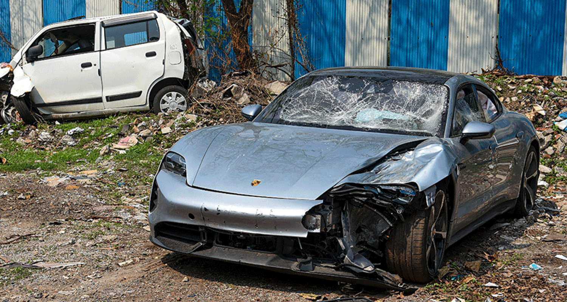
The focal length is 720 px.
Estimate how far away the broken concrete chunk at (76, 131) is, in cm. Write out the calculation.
Edges: (66, 133), (83, 129)
Actual size ≈ 30.1 cm
Apparent size = √((83 - 66)² + (133 - 129)²) = 17 px
Distance from the camera = focal length · actual size / apparent size = 720 · 30.1 / 17 = 1274.8 cm
